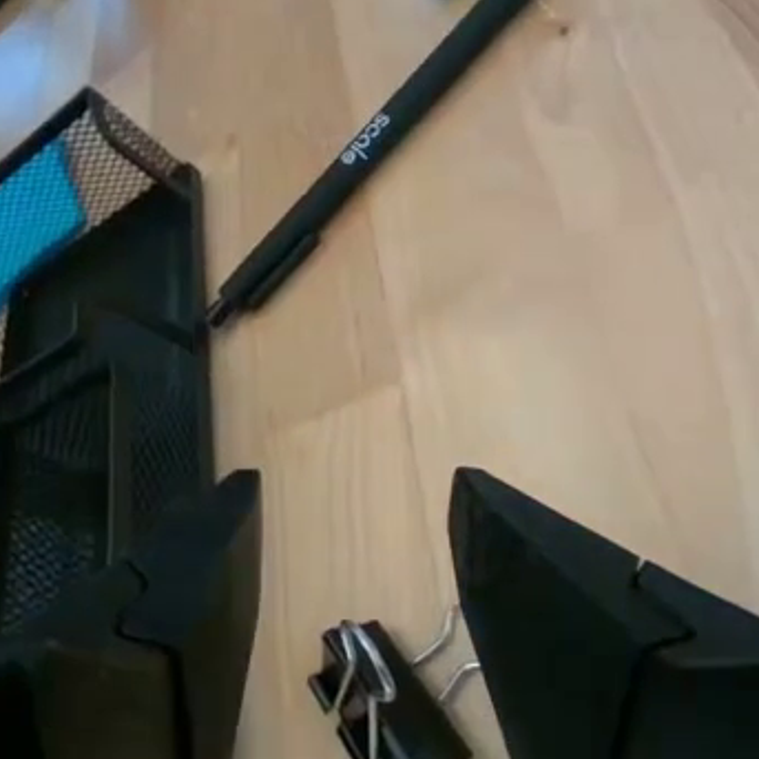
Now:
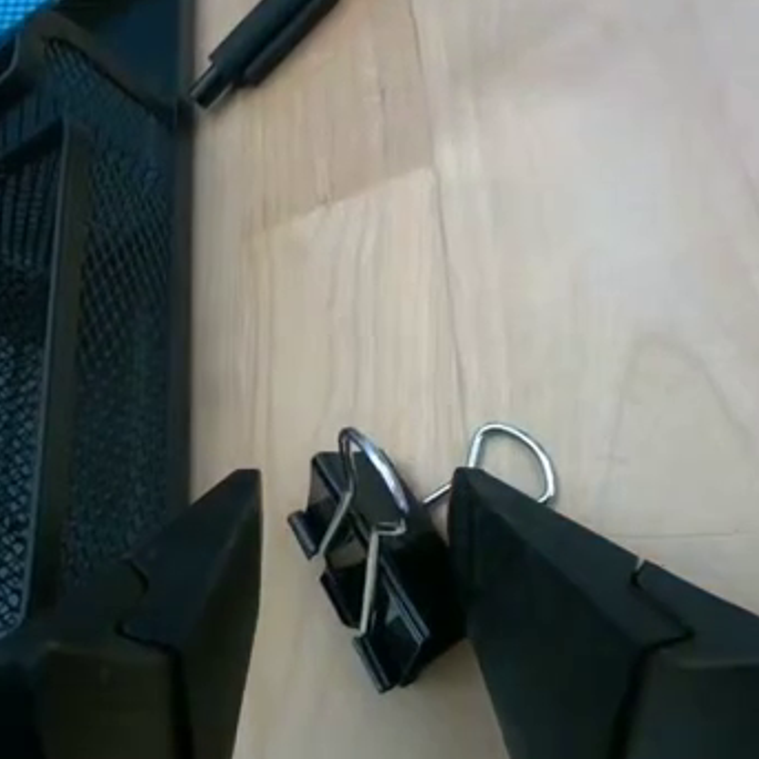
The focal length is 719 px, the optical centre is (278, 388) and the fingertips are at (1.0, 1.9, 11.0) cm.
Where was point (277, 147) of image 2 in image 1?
[277, 360]
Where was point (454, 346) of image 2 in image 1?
[426, 532]
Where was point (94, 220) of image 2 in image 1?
[133, 431]
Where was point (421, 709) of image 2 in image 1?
out of view
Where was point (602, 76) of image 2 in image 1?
[521, 315]
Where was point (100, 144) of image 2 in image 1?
[138, 374]
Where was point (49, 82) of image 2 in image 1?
[97, 335]
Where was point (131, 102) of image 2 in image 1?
[158, 337]
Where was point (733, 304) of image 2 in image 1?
[629, 505]
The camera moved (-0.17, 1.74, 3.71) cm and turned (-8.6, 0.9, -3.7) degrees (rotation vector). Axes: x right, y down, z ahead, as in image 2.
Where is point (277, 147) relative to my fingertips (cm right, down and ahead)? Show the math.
In image 1: (277, 360)
Lens distortion: small
Corrected for the turn = (277, 360) rotated by (8.6, -0.9, 3.7) degrees = (271, 250)
Disparity in y = 250 - 147 = 103 px
Pixels from centre = 250 - 388 = -138 px
Depth = (focal length * move down - pixels from centre * move ahead) / disparity = (719 * 1.74 - (-138) * 3.71) / 103 = (1251.06 - (-511.98)) / 103 = 1763.04 / 103 = 17.1 cm
Right of the camera = (x - centre x) * depth / focal length = (277 - 278) * 17.1 / 719 = 0.0 cm
Down from the camera = (y - centre y) * depth / focal length = (147 - 388) * 17.1 / 719 = -5.7 cm
From the fingertips = (right, down, depth) - fingertips = (0.0, -5.7, 17.1) - (1.0, 1.9, 11.0) = (-1.0, -7.6, 6.1) cm
Between the fingers? no
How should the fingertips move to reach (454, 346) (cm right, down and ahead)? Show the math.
In image 1: (426, 532)
Lens distortion: small
Corrected for the turn = (426, 532) rotated by (8.6, -0.9, 3.7) degrees = (406, 431)
Disparity in y = 431 - 346 = 85 px
Pixels from centre = 431 - 388 = 43 px
Depth = (focal length * move down - pixels from centre * move ahead) / disparity = (719 * 1.74 - 43 * 3.71) / 85 = (1251.06 - 159.53) / 85 = 1091.53 / 85 = 12.8 cm
Right of the camera = (x - centre x) * depth / focal length = (454 - 278) * 12.8 / 719 = 3.1 cm
Down from the camera = (y - centre y) * depth / focal length = (346 - 388) * 12.8 / 719 = -0.7 cm
From the fingertips = (right, down, depth) - fingertips = (3.1, -0.7, 12.8) - (1.0, 1.9, 11.0) = (2.1, -2.6, 1.8) cm
Between the fingers? no
